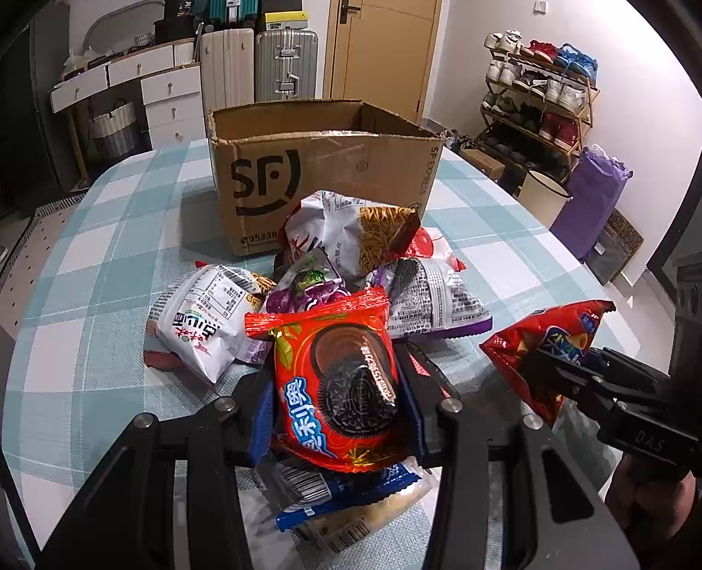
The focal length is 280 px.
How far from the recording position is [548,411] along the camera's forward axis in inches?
5.06

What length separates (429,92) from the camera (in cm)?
226.4

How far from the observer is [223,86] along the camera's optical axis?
3.925ft

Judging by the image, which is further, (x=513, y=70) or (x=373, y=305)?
(x=513, y=70)

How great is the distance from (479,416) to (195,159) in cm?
53.5

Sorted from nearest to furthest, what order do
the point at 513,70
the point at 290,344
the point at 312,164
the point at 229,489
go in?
the point at 229,489
the point at 290,344
the point at 312,164
the point at 513,70

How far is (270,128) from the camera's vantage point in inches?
12.48

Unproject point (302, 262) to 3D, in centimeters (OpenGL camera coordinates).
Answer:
(-3.2, 1.4, -18.1)

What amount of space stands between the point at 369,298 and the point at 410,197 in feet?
0.68

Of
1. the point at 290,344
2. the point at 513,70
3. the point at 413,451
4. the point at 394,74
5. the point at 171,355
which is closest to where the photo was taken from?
the point at 413,451

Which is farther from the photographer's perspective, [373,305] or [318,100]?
[318,100]

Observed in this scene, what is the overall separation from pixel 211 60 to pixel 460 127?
81.33 inches

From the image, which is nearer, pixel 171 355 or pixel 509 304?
pixel 171 355

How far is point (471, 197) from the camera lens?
41.9cm

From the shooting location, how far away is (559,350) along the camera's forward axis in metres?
0.13

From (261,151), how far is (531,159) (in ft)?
6.02

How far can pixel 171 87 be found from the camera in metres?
1.05

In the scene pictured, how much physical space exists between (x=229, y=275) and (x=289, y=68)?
1670 millimetres

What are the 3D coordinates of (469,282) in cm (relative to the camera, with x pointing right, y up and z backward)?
(12.7, 0.2, -28.3)

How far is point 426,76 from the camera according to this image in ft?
6.92

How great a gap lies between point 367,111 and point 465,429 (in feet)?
1.29

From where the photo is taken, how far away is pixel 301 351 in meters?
0.10

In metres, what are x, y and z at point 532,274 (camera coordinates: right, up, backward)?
(0.234, 0.012, -0.309)
